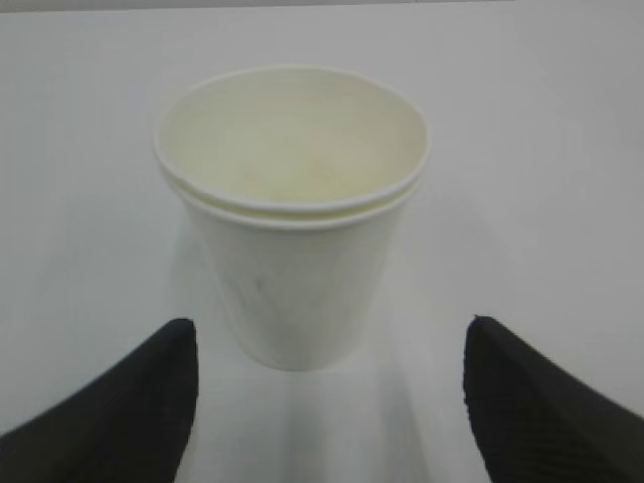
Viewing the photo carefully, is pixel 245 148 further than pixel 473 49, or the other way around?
pixel 473 49

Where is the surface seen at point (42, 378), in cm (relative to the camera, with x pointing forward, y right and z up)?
(17.8, -9.9, -5.5)

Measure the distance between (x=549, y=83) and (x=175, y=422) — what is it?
0.323 meters

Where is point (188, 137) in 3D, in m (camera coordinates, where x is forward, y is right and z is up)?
(0.149, -0.040, 0.026)

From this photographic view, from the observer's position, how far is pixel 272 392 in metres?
0.175

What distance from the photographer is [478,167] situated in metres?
0.268

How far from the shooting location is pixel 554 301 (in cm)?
20.4

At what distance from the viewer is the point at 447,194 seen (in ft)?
0.826

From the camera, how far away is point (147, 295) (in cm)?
20.5

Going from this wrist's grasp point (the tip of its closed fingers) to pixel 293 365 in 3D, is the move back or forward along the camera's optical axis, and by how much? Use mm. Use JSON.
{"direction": "forward", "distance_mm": 57}

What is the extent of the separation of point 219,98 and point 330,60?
0.215 meters

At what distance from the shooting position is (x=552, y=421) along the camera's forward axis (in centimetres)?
7.8

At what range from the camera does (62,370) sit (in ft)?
0.591

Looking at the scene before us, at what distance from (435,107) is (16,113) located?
256mm

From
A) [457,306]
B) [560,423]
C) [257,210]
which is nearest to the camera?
[560,423]

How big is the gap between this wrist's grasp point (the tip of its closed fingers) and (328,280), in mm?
24

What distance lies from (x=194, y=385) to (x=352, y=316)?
0.206ft

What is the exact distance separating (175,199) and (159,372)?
16.2cm

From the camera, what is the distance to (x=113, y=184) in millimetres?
255

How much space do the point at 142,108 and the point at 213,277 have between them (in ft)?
0.490

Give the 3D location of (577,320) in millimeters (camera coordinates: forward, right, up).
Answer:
(198, 101, -38)

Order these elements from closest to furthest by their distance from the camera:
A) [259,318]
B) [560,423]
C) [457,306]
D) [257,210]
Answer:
1. [560,423]
2. [257,210]
3. [259,318]
4. [457,306]

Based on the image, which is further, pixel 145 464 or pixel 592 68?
pixel 592 68

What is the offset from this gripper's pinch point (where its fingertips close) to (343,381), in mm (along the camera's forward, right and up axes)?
(58, 5, -25)

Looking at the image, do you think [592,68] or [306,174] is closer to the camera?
[306,174]

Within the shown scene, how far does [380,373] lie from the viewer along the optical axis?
18.0cm

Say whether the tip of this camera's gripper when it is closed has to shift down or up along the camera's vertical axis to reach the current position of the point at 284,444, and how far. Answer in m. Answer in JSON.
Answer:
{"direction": "down", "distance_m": 0.040}
